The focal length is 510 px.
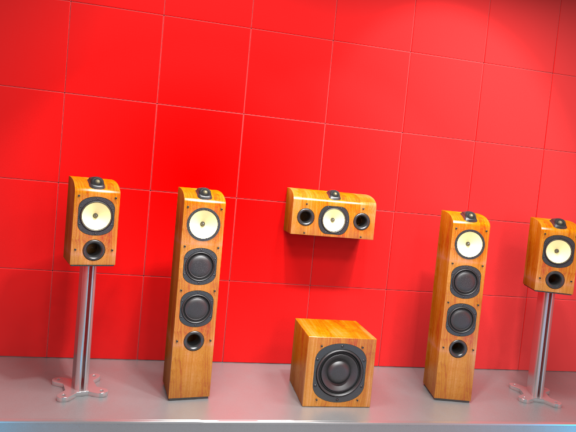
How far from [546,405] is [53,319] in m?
2.84

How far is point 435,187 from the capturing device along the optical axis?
130 inches

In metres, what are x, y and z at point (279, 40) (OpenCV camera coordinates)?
(-0.05, -1.04, 3.05)

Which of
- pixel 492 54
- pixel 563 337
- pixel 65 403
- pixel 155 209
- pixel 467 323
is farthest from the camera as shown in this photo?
pixel 563 337

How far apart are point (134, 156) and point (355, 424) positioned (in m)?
1.86

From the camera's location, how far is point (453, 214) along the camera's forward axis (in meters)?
2.86

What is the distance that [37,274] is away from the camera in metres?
2.89

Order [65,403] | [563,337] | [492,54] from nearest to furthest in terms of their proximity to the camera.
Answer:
[65,403] < [492,54] < [563,337]

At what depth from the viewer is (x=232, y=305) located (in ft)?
10.2

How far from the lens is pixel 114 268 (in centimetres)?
297

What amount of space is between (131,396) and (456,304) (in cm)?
175

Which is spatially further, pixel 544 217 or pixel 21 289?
pixel 544 217

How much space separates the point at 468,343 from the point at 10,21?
9.99 feet

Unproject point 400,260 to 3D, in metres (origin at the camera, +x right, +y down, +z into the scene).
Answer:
(0.72, 0.28, 3.28)

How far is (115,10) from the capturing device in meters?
2.87

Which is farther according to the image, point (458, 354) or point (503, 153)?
point (503, 153)

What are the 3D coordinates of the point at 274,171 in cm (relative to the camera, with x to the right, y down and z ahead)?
(-8, -27, 310)

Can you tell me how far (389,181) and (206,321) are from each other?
145cm

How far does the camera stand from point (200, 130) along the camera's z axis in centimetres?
300

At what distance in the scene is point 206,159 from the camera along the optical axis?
9.90ft

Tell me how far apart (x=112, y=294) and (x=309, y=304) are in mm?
1173

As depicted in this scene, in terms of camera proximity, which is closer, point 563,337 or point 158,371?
point 158,371

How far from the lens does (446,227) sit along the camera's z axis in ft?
9.44
